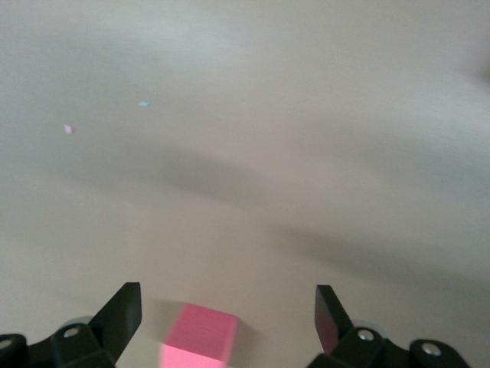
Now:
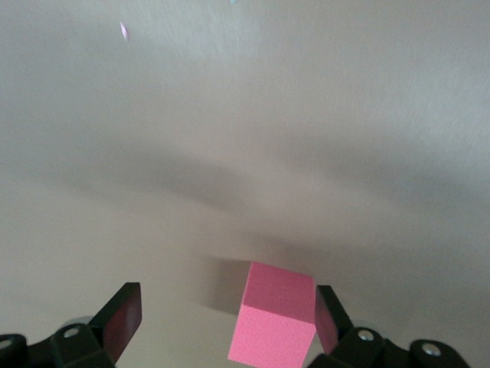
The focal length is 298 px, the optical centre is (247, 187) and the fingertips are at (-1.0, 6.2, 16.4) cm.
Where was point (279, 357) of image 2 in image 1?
out of view
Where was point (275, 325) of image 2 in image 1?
[190, 361]
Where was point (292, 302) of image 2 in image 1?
[207, 341]
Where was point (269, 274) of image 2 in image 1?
[197, 315]
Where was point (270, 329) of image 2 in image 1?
[188, 364]
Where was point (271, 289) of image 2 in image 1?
[194, 329]
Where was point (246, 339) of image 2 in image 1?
out of view
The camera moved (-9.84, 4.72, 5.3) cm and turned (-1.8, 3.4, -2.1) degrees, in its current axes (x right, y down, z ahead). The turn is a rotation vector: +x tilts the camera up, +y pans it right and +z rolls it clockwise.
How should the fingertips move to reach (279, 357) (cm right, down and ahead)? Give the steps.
Match in image 1: out of view, so can't triangulate
Depth by eye ~ 23.9 cm
Right of the camera ~ 2.6 cm
Down from the camera ~ 13.8 cm
Offset = (right, down, depth) - fingertips = (2.6, 13.8, 23.9) - (-1.0, 6.2, 16.4) = (3.6, 7.6, 7.5) cm
Would closing now pinch that exact spot? no
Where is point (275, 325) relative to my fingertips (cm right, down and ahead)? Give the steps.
Match in image 1: (190, 361)
Lens distortion: small
Without the rotation = (190, 361) rotated by (1.8, -3.4, 2.1) degrees = (166, 348)
Disparity in x = 166 - 275 = -109 px
Pixels from centre = 166 - 247 = -81 px
Depth = (focal length * move right - pixels from centre * move ahead) / disparity = (298 * (-9.84) - (-81) * 5.3) / (-109) = (-2932.32 - (-429.3)) / (-109) = -2503.02 / (-109) = 23.0 cm
Right of the camera = (x - centre x) * depth / focal length = (275 - 247) * 23.0 / 298 = 2.2 cm
Down from the camera = (y - centre y) * depth / focal length = (325 - 187) * 23.0 / 298 = 10.7 cm
Offset = (right, down, depth) - fingertips = (2.2, 10.7, 23.0) - (-1.0, 6.2, 16.4) = (3.2, 4.5, 6.6) cm
Would closing now pinch that exact spot? no
